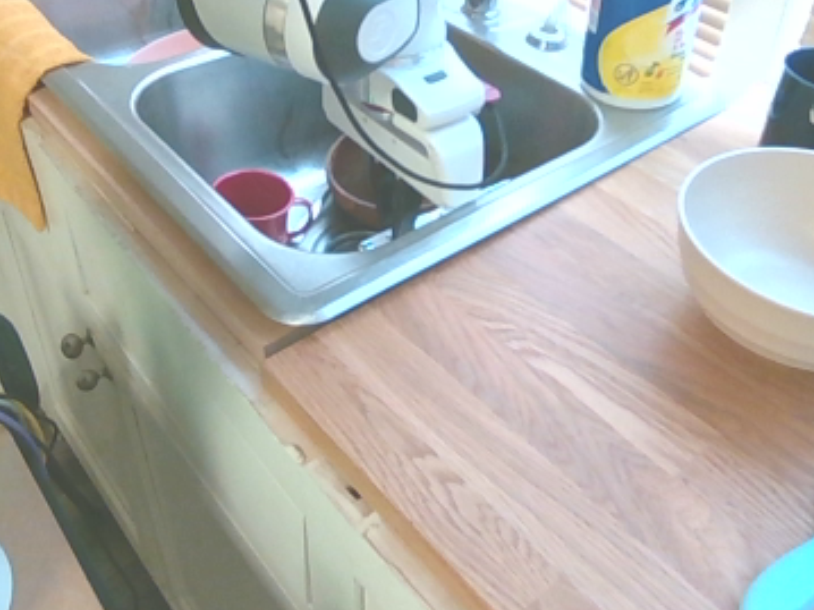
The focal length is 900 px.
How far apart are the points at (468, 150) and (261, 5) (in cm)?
20.5
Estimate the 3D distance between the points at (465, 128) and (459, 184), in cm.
4.7
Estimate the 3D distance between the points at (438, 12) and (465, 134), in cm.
10.0
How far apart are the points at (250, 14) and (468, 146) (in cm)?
20.5
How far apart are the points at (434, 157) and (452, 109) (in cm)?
4.2
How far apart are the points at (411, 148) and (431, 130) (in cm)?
4.7
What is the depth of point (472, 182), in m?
0.740
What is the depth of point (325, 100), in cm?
86.2
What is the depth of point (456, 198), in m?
0.738
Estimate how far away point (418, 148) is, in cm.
75.2
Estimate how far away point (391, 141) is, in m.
0.782
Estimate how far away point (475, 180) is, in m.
0.741
